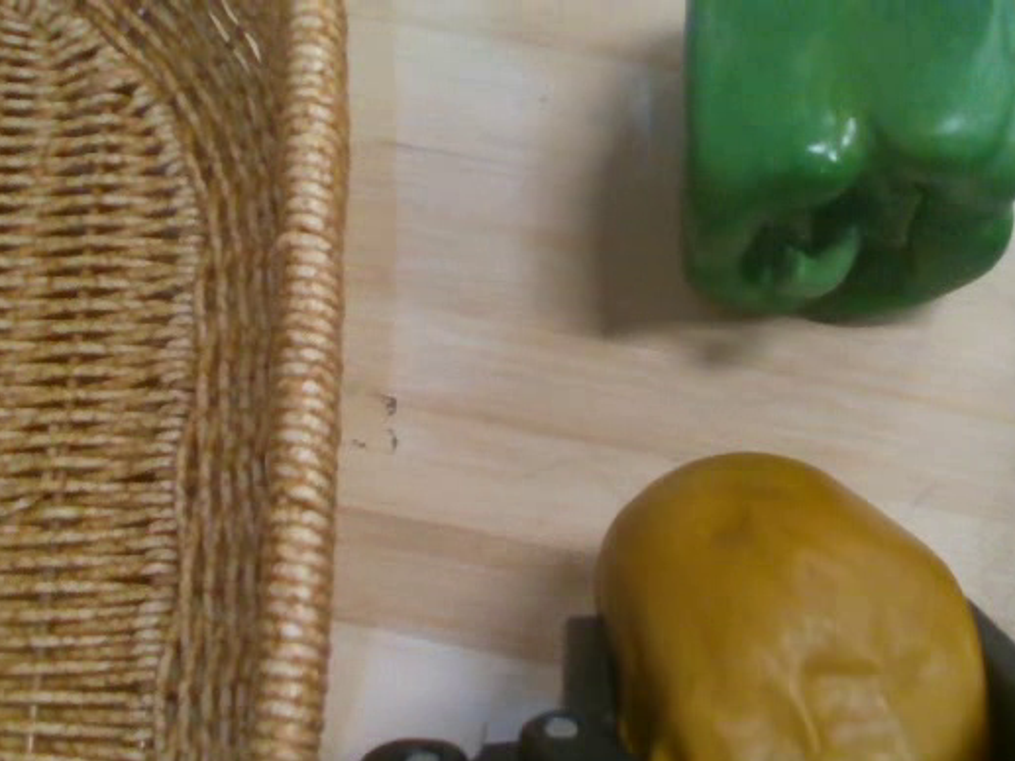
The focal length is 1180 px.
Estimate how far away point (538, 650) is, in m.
0.241
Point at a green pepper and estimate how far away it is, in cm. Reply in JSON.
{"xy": [851, 146], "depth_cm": 20.5}
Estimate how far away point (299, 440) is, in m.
0.179
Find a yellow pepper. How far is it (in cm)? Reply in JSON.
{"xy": [798, 648], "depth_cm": 15.1}
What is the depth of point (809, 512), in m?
0.169
